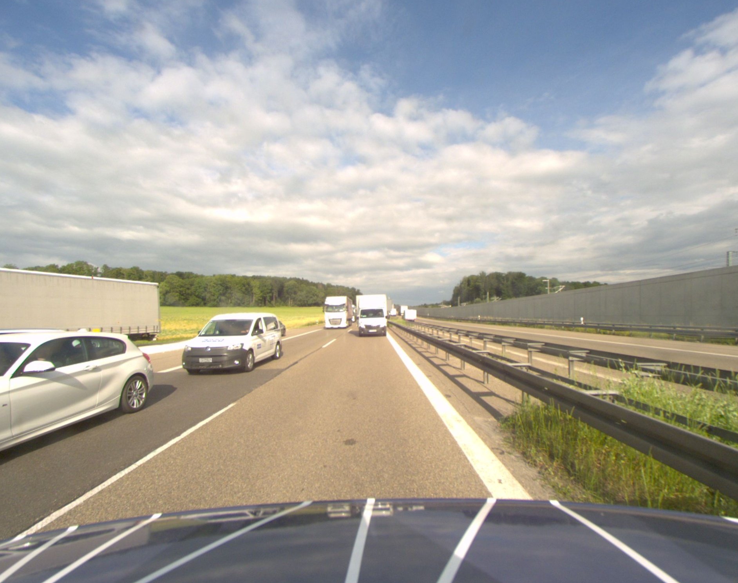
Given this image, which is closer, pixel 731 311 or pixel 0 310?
pixel 0 310

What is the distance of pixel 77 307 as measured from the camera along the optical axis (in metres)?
18.2

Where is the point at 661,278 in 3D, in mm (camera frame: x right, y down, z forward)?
(25340, -1047, 30954)

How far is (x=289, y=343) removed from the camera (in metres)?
22.4

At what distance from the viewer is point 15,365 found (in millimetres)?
5127

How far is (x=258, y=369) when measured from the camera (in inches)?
453

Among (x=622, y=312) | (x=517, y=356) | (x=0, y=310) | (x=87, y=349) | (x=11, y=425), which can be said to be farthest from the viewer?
(x=622, y=312)

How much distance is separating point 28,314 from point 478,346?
68.3ft

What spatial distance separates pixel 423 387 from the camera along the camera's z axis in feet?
25.9

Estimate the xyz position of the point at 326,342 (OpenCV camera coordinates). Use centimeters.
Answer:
(-267, 322, 2188)

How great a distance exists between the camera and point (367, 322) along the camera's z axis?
25272 millimetres

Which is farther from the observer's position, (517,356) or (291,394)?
(517,356)

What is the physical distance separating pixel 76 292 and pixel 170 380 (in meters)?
12.7

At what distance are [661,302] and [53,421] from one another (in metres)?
39.5

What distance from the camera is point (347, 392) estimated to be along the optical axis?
25.0 ft

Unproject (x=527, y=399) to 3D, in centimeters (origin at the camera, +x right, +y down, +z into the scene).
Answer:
(202, 138, 443)

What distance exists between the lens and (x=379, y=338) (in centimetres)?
2422

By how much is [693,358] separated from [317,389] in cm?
1418

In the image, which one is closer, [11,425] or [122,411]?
[11,425]

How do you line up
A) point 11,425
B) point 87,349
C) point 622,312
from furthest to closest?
point 622,312 → point 87,349 → point 11,425

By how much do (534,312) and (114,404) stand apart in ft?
183

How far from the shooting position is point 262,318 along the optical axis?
12114 millimetres

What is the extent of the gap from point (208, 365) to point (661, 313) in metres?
36.5
